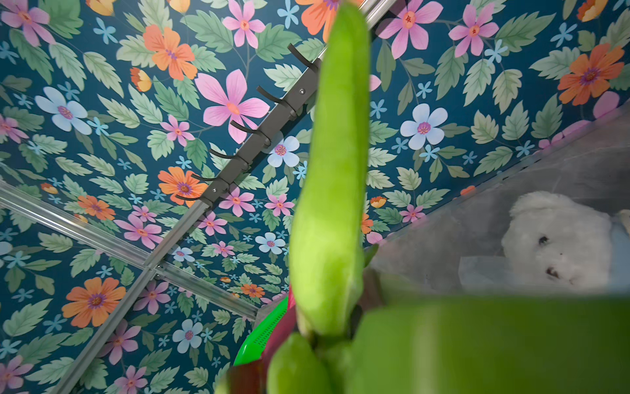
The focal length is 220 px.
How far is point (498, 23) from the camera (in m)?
0.324
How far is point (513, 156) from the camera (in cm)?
44.5
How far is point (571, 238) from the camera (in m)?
0.246
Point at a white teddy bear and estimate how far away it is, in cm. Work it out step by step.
Position in the image: (565, 245)
Opposite edges: (562, 289), (572, 201)
Apparent size = √((572 - 562)² + (289 - 201)²) = 89 px
Physical size ≈ 9.8 cm
Depth = focal length × physical size / apparent size = 220 × 9.8 / 89 = 24.2 cm
